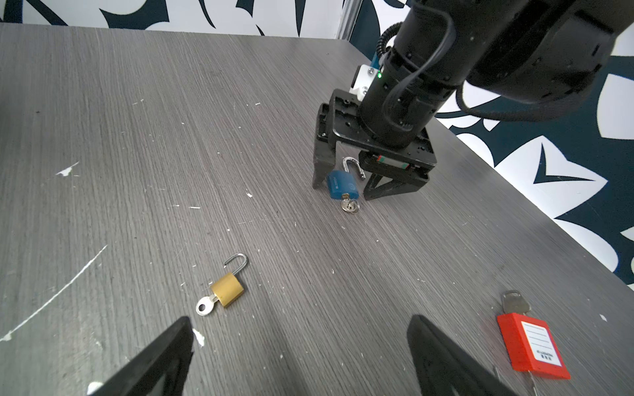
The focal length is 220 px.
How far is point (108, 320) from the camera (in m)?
0.16
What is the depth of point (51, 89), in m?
0.28
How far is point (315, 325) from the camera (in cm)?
19.4
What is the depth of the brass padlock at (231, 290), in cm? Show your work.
Real size ≈ 2.2 cm
Edge pixels: (217, 281), (239, 296)
Size in the image = √((239 − 217)² + (296 − 281)²) = 27 px
Depth = focal length × real size ÷ size in the image = 220 × 2.2 ÷ 27 = 17.9 cm
